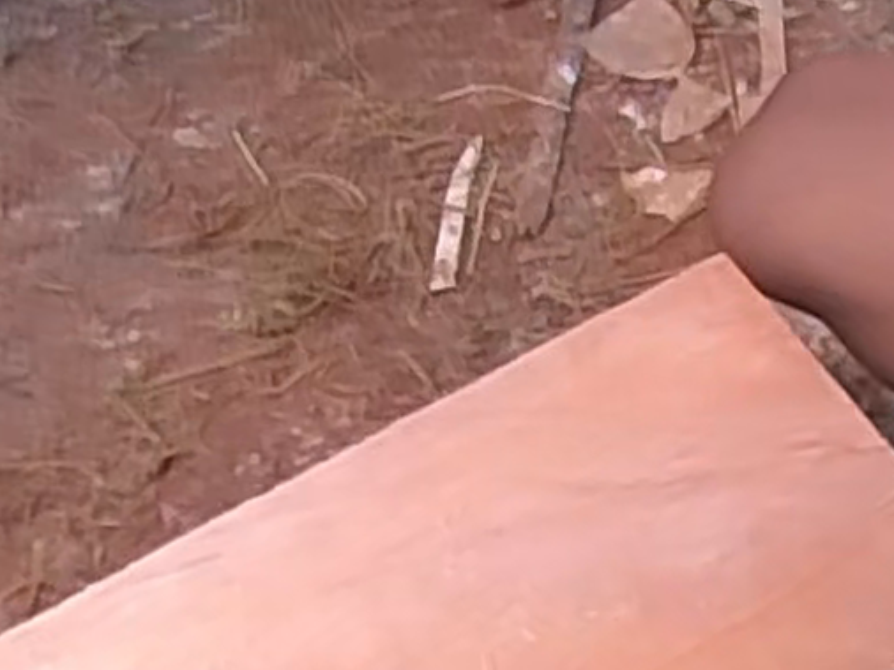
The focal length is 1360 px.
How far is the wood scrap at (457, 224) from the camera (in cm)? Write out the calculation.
Edge pixels: (472, 137), (440, 293)
True size ~ 9.5 cm
Apparent size = sqrt((472 - 440)**2 + (293 - 137)**2) = 159 px
Distance from the camera = focal length * true size / apparent size = 1360 * 9.5 / 159 = 81.3 cm
